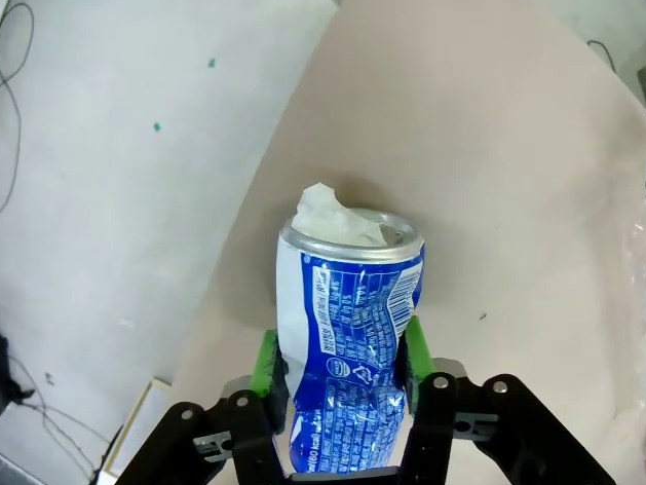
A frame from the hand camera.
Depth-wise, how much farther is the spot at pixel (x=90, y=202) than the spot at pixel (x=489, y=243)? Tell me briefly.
Depth difference is 36.3 in.
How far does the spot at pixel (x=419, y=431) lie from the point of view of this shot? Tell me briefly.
Close to 3.2 in.
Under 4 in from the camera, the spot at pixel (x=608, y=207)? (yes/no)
no
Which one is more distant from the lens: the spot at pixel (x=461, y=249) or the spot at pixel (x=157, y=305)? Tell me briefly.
I'd go with the spot at pixel (x=157, y=305).
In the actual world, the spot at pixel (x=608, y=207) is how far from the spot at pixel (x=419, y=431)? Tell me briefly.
Around 6.5 in, point to point.
